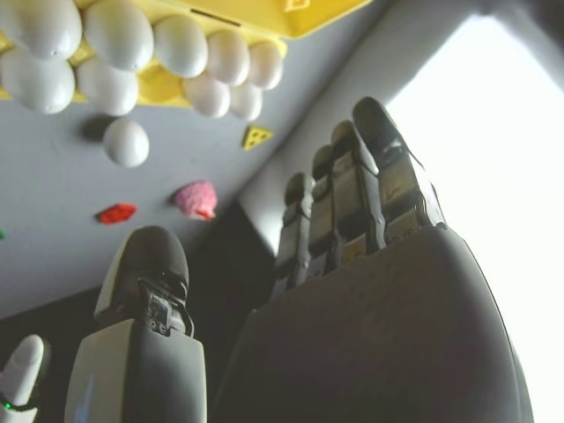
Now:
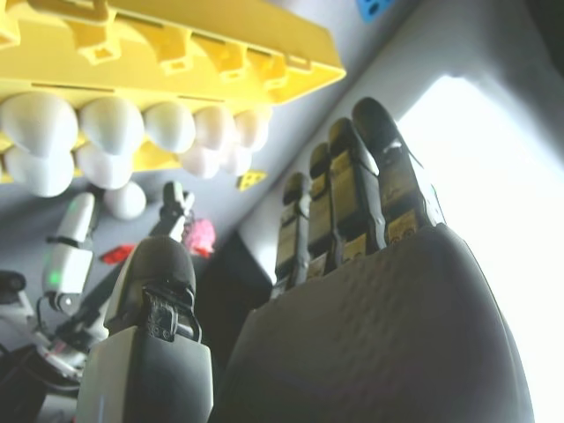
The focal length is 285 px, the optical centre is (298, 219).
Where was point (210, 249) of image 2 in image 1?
[211, 214]
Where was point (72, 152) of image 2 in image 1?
[73, 66]
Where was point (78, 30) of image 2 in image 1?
out of view
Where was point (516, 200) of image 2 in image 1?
[538, 153]
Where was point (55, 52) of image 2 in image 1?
out of view
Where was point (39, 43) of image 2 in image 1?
out of view
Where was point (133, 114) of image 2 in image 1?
[143, 22]
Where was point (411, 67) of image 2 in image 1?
[434, 10]
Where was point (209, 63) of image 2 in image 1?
out of view
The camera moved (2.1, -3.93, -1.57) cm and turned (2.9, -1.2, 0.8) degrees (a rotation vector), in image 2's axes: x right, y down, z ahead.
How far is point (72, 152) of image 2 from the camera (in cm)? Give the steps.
Same point in image 1: (73, 66)
Lens distortion: small
Corrected for the turn = (73, 66) rotated by (-2.9, 1.2, -0.8) degrees = (86, 89)
Shift in y = 89 - 152 = -63 px
Pixels from centre = 89 - 219 = -130 px
Depth = (focal length * move down - pixels from centre * move ahead) / shift = (285 * (-3.93) - (-130) * (-1.57)) / (-63) = (-1120.05 - 204.1) / (-63) = -1324.15 / (-63) = 21.0 cm
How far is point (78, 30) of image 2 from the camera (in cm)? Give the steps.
Same point in image 1: out of view, so can't triangulate
Depth by eye ~ 13.6 cm
